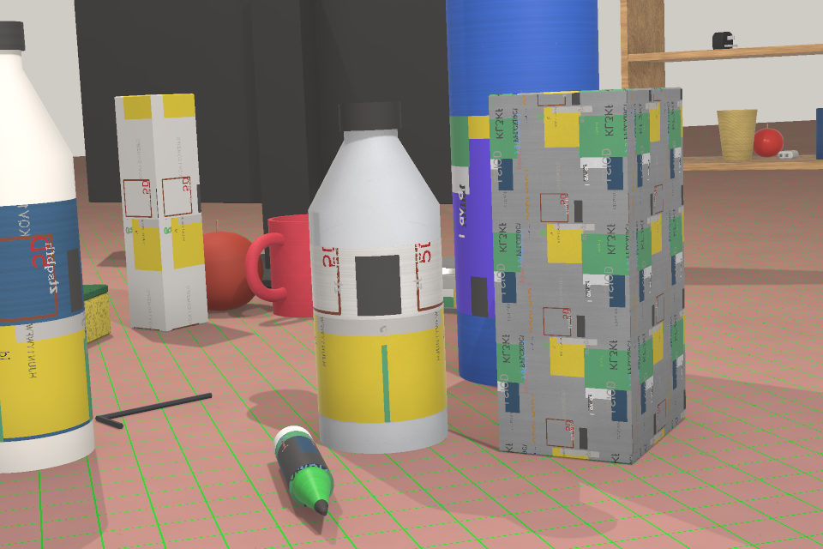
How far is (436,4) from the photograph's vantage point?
1127 millimetres

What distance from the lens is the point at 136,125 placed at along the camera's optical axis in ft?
3.091

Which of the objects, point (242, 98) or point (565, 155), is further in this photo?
point (242, 98)

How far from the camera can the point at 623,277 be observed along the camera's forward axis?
55.5cm

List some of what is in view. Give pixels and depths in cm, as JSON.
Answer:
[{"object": "hex key", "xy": [146, 408], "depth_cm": 70.2}]

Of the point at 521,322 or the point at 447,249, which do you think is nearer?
the point at 521,322

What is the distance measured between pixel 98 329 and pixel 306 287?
0.534 ft

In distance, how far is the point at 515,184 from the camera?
0.572 meters

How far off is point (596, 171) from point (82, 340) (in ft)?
0.852

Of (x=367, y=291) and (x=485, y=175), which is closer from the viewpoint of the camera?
(x=367, y=291)

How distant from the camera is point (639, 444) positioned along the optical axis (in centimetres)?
57.4

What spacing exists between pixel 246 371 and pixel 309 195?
41.4 centimetres

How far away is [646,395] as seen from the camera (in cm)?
58.1

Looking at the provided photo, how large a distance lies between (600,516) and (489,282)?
9.65 inches

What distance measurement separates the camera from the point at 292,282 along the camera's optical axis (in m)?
0.993

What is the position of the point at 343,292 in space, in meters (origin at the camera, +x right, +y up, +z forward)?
(-0.032, -0.009, 0.593)

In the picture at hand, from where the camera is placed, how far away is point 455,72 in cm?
72.6

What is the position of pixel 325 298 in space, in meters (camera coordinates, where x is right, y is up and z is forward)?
(-0.041, -0.011, 0.601)
